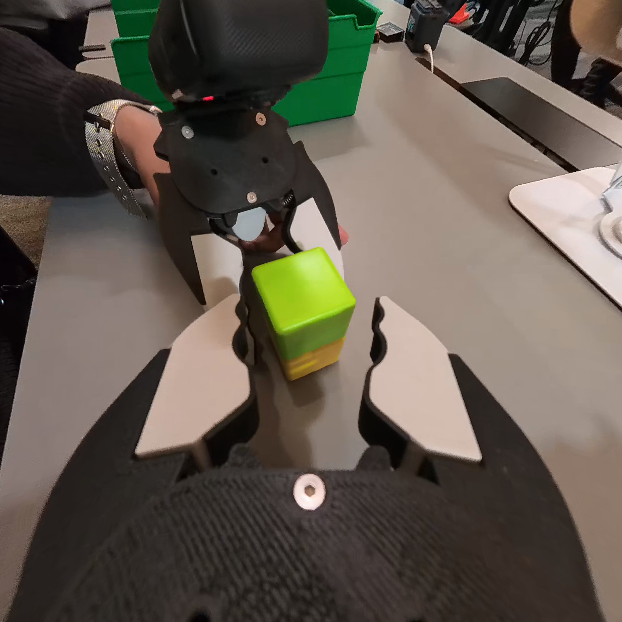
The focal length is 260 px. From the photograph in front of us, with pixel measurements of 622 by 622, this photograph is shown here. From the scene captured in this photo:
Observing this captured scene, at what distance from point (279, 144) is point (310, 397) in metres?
0.16

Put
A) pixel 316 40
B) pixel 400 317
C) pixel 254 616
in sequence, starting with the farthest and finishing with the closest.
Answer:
pixel 400 317
pixel 316 40
pixel 254 616

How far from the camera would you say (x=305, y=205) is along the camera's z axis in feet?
0.56

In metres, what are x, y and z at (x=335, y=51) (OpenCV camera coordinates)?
(0.028, -0.300, 0.302)

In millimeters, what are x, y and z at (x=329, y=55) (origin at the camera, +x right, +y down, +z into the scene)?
(22, -296, 302)

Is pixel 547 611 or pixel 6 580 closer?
pixel 547 611

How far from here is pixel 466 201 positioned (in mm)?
291

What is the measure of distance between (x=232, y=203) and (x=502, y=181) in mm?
330

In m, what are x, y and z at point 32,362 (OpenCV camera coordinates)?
(-0.205, 0.038, 0.192)

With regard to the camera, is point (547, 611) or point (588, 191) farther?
point (588, 191)

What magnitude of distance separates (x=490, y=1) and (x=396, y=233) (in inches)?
109.40

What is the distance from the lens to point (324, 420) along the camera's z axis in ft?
0.58

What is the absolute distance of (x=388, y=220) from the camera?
0.899 feet

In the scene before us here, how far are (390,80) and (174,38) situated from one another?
0.51 m

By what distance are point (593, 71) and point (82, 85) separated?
2028 mm

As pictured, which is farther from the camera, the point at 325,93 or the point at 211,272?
the point at 325,93

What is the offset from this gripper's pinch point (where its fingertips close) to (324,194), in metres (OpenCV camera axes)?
(0.009, -0.071, 0.028)

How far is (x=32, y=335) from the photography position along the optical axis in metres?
0.20

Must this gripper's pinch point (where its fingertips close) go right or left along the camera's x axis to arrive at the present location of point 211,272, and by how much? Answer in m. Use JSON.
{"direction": "left", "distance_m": 0.059}

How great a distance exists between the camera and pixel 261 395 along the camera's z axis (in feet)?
0.60

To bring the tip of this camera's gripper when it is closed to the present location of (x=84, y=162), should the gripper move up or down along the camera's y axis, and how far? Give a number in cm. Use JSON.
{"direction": "up", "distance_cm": 11.1}

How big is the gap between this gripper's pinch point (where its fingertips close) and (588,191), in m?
0.37

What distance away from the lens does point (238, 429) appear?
70 millimetres

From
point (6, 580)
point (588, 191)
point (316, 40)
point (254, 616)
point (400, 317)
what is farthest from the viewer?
point (588, 191)

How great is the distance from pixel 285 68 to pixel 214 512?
0.370 feet

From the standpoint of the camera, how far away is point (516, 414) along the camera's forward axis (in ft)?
0.59

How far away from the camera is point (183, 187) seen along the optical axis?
5.39 inches
